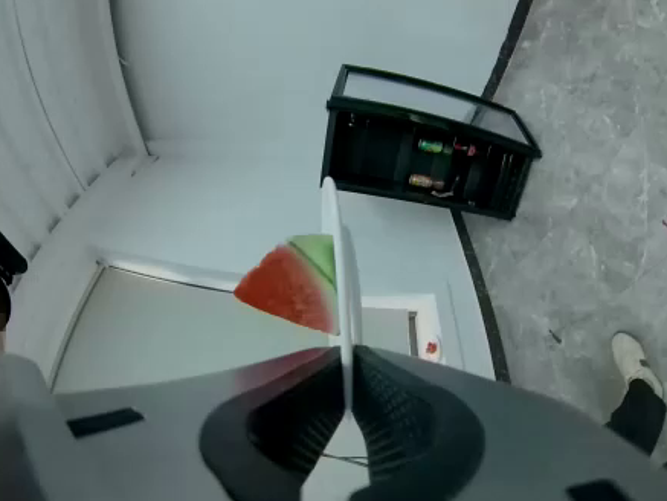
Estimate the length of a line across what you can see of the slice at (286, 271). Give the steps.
Actual size ~ 4.0 cm
Endpoints: (286, 240), (286, 319)
Apparent size = 319 - 240 = 79 px
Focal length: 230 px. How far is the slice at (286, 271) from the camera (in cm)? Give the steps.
Depth = focal length * actual size / apparent size = 230 * 4.0 / 79 = 11.6 cm
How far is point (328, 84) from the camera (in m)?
1.333
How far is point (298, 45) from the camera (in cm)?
113.1
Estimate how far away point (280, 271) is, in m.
0.108
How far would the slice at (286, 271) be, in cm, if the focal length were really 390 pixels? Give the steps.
Depth = focal length * actual size / apparent size = 390 * 4.0 / 79 = 19.7 cm
